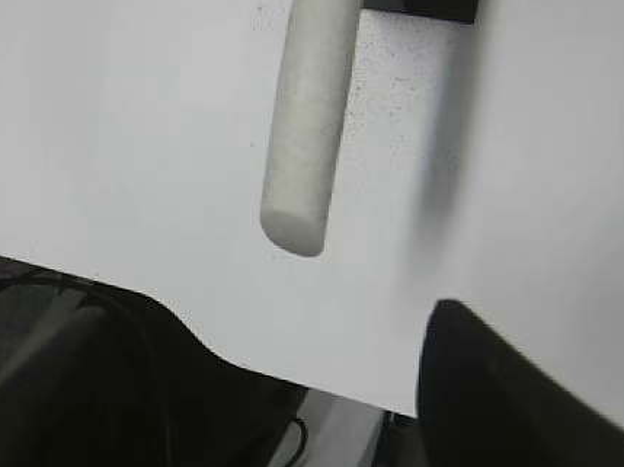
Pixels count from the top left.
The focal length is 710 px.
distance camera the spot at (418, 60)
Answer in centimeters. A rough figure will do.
32 centimeters
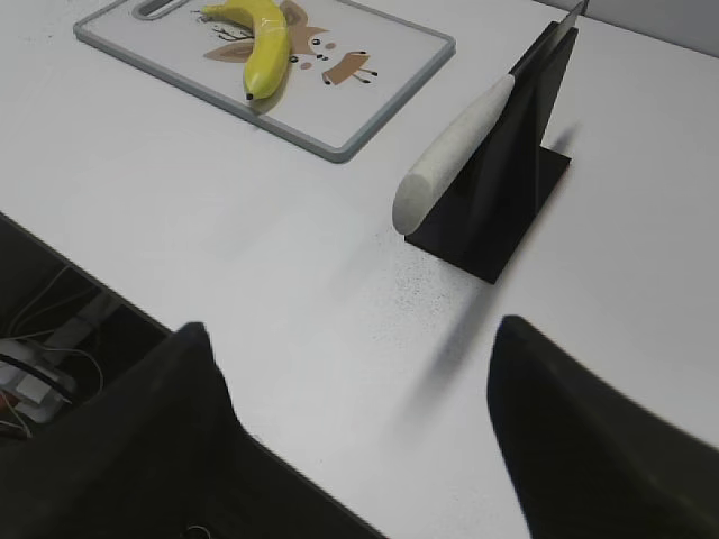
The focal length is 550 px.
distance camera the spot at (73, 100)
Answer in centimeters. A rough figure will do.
54 centimeters
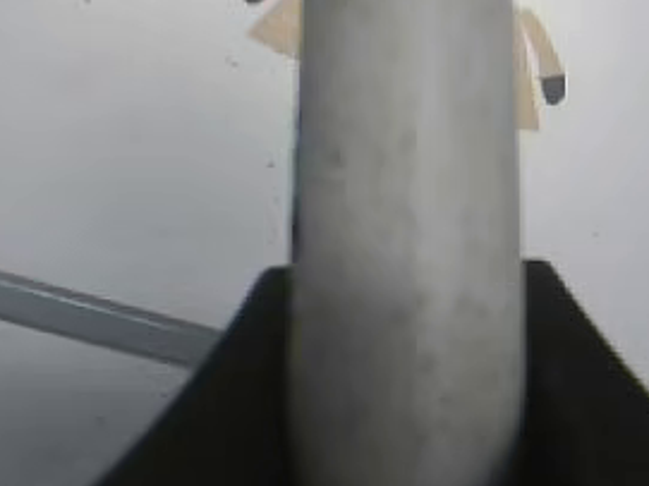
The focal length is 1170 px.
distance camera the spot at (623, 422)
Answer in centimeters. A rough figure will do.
9 centimeters
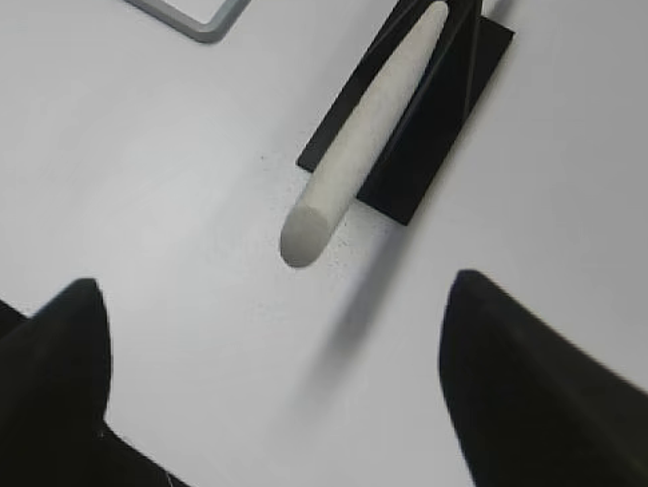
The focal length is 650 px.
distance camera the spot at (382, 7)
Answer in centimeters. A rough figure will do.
44 centimeters
